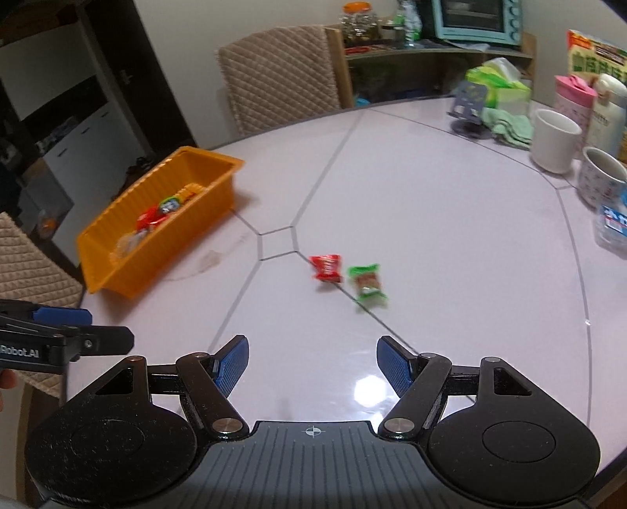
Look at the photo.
1. Does the gap between the lens and point <110, 351> exceed 7 centimeters?
yes
2. How much further from the camera does the quilted chair seen at <278, 74> appear to be than the red snack packet seen at <326, 267>? No need to be exact.
67 centimeters
3. Which sits closer to the camera, point <178, 81> or the green snack packet seen at <367, 282>, in this frame?
the green snack packet seen at <367, 282>
4. whether point <201, 90> is farther from the viewer than point <270, 280>
yes
5. Depth order question: does the orange tray seen at <129, 269> come after point <117, 82> going away from the camera?
no
6. how far the green snack packet seen at <367, 282> from the orange tray seen at <129, 269>
No need to be exact.
29 centimeters
7. what depth is point <508, 261> at
No need to be exact.
27 centimeters
